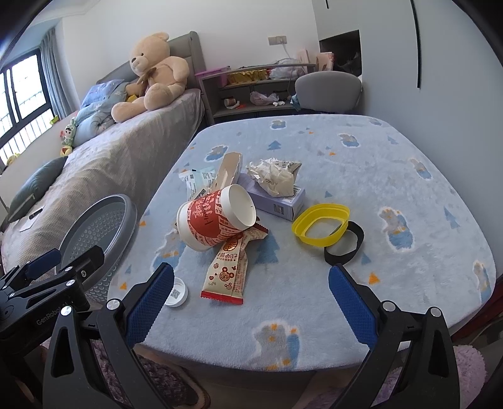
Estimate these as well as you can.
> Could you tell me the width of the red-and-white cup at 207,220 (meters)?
0.056
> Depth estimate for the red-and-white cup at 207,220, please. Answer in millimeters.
211
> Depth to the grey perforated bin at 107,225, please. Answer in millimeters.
418
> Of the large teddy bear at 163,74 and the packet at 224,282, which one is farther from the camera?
large teddy bear
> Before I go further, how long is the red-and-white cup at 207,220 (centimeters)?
9.9
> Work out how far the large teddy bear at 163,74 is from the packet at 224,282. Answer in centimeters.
173.6
